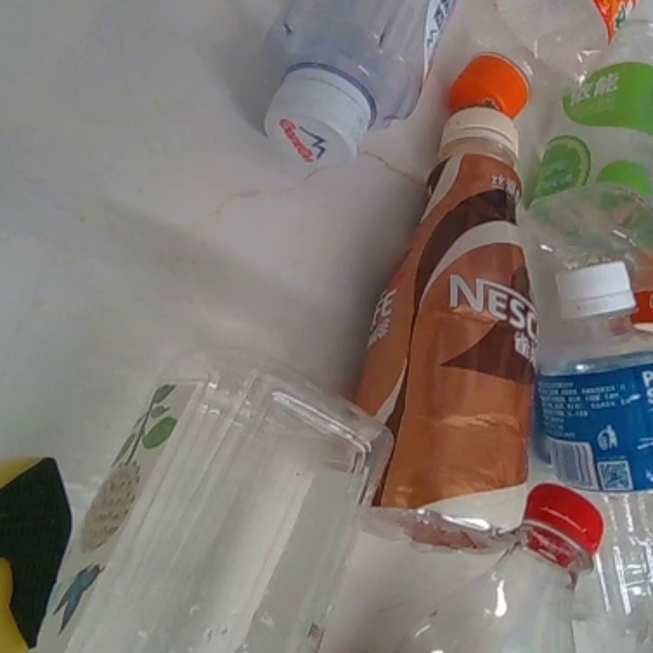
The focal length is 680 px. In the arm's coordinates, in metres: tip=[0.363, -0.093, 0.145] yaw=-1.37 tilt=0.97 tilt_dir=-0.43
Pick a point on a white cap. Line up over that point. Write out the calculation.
White cap: pixel (317, 116)
Where the gripper would land: (161, 467)
Error right in the picture ~ 0.041 m
Error up in the picture ~ 0.100 m
Picture right, in the arm's axes = (cos(yaw), sin(yaw)) = (cos(-1.37), sin(-1.37)) = (0.199, -0.980)
Picture up, in the arm's axes = (-sin(yaw), cos(yaw)) = (0.980, 0.199)
Move = error right * picture right + error up * picture up = 0.041 * (0.199, -0.980) + 0.100 * (0.980, 0.199) = (0.106, -0.020) m
Goal = tip + move = (0.363, -0.093) + (0.106, -0.020) = (0.469, -0.113) m
Length of the move = sqrt(0.106**2 + (-0.020)**2) = 0.108 m
Lined up before moving (within 0.02 m)? 0.108 >= 0.02, so no
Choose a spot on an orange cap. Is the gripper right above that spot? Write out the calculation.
Orange cap: pixel (491, 82)
Where the gripper would land: (161, 467)
Error right in the picture ~ 0.131 m
Error up in the picture ~ 0.147 m
Picture right, in the arm's axes = (cos(yaw), sin(yaw)) = (cos(-1.37), sin(-1.37)) = (0.199, -0.980)
Picture up, in the arm's axes = (-sin(yaw), cos(yaw)) = (0.980, 0.199)
Move = error right * picture right + error up * picture up = 0.131 * (0.199, -0.980) + 0.147 * (0.980, 0.199) = (0.170, -0.099) m
Goal = tip + move = (0.363, -0.093) + (0.170, -0.099) = (0.533, -0.192) m
Length of the move = sqrt(0.170**2 + (-0.099)**2) = 0.197 m
Lined up (within 0.02 m)? 0.197 >= 0.02, so no
